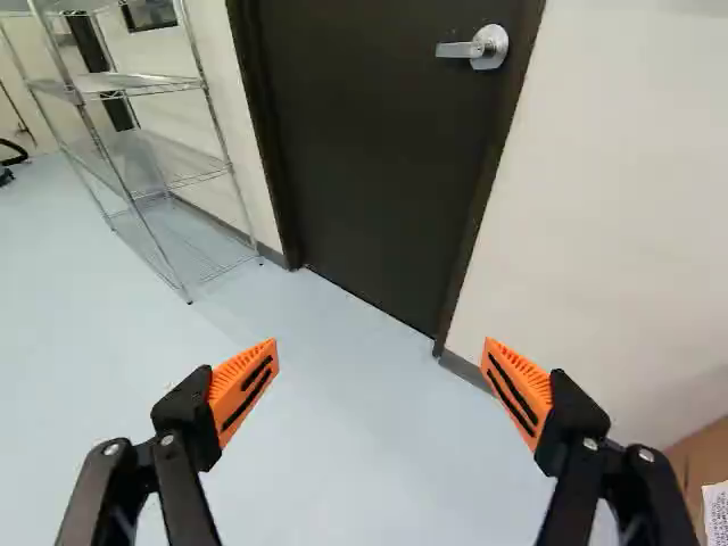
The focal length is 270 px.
The 3D distance between the point at x=669, y=238 and the point at x=181, y=340 comes to 1.589 m.
Comparing the point at x=181, y=340 with the point at x=329, y=101, the nearer to the camera is the point at x=329, y=101.
The vector from the point at x=329, y=101 to the point at x=247, y=58 has a length of 0.296 m.
Comparing the point at x=247, y=58 with the point at x=669, y=238, the object at greater depth is the point at x=247, y=58.
Looking through the camera, the point at x=476, y=410 is about 0.968 m away.
Of the point at x=542, y=282 and the point at x=604, y=228, the one in front from the camera's view is the point at x=604, y=228.
The distance of the point at x=604, y=228 from the point at x=476, y=410 is about 0.715 m.
